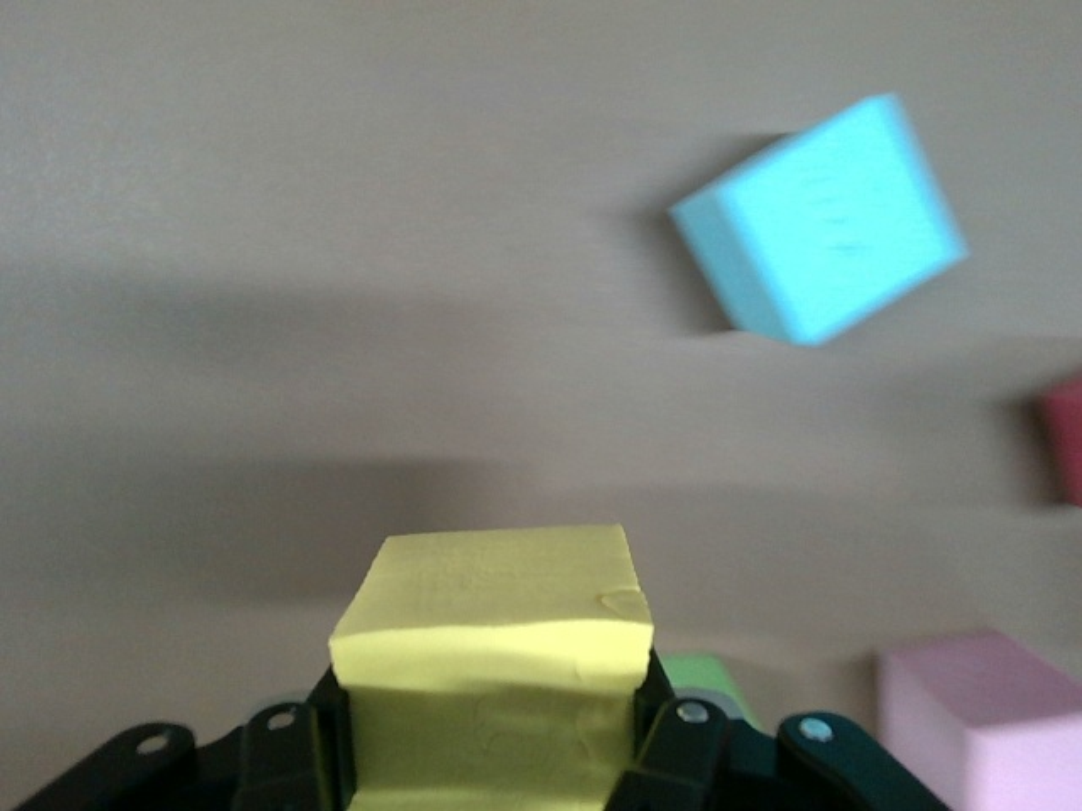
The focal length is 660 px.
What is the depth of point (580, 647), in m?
0.121
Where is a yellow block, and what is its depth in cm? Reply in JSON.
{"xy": [491, 651], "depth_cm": 12.0}
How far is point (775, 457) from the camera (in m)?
0.287
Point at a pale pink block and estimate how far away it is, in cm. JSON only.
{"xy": [983, 718], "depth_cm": 25.8}
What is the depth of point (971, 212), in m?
0.273
